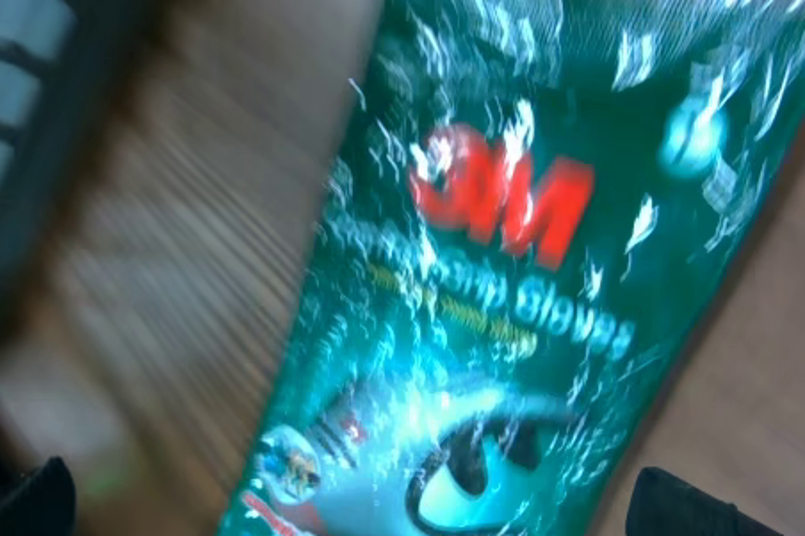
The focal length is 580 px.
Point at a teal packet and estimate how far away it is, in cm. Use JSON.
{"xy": [579, 104], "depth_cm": 18.2}
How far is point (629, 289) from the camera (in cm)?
18.0
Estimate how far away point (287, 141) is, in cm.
24.9
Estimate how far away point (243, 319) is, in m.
0.265
